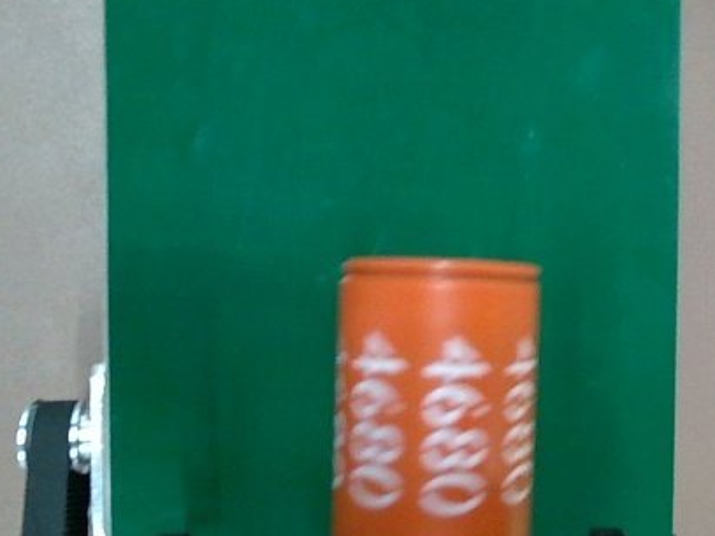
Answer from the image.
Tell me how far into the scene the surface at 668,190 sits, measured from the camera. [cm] Looks like 17.7cm.
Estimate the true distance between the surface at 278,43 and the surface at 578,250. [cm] approx 9.1cm
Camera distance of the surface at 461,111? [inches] That's 6.7in.
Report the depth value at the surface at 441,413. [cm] About 13.2cm from the camera.
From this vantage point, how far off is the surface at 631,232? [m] It's 0.176m away.
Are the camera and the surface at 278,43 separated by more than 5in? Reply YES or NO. YES
